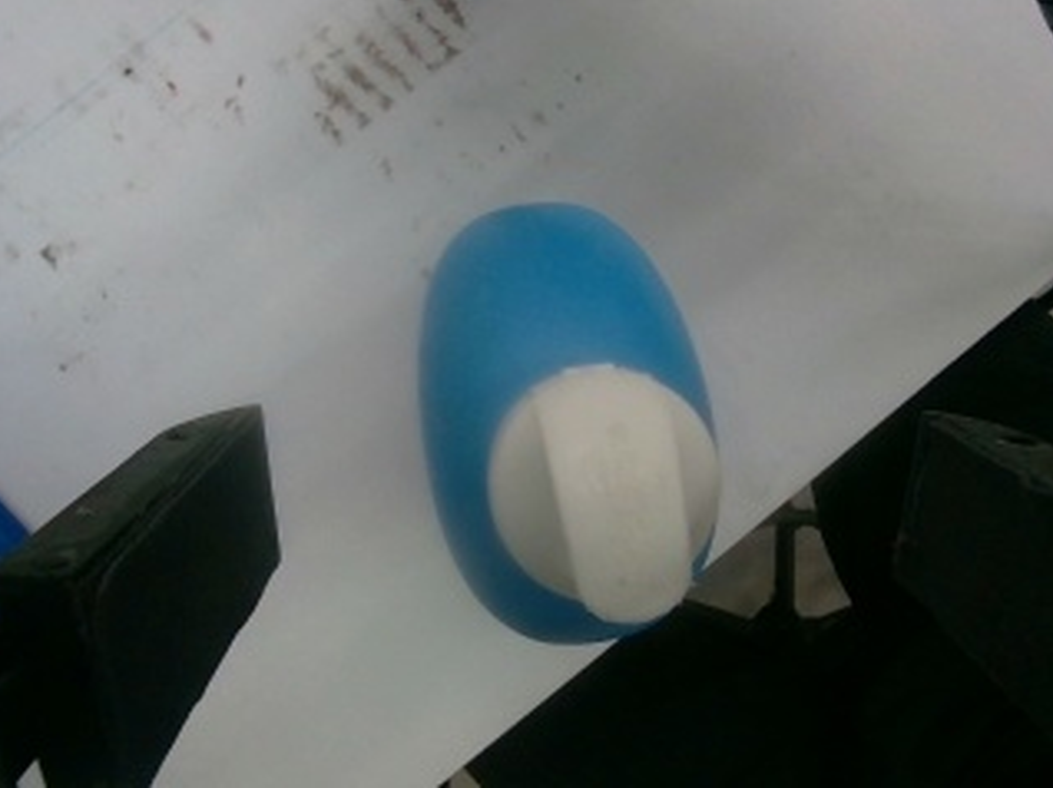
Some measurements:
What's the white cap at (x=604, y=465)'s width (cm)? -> 3.1cm
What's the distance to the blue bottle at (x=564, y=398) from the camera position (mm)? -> 99mm
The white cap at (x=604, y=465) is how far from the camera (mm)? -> 93mm
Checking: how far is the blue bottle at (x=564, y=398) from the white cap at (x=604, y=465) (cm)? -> 1.2cm
